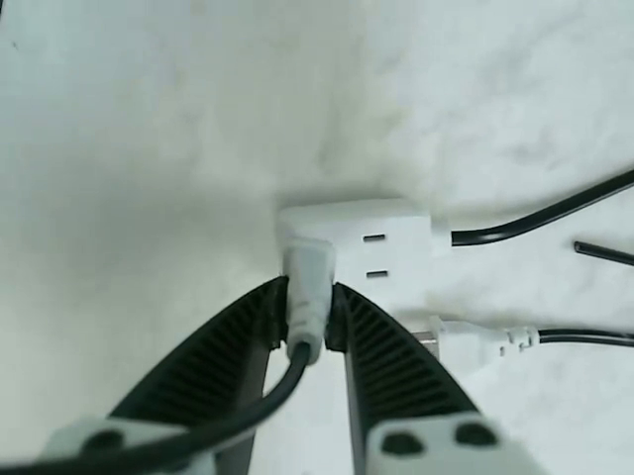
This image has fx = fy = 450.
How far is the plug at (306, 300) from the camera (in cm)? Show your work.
Actual size ≈ 1.2 cm
Edges: (287, 299), (331, 302)
Apparent size = √((331 - 287)² + (302 - 299)²) = 44 px
Depth = focal length × actual size / apparent size = 450 × 1.2 / 44 = 12.3 cm
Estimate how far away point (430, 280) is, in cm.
15.8
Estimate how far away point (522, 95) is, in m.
0.144
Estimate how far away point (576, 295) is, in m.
0.162
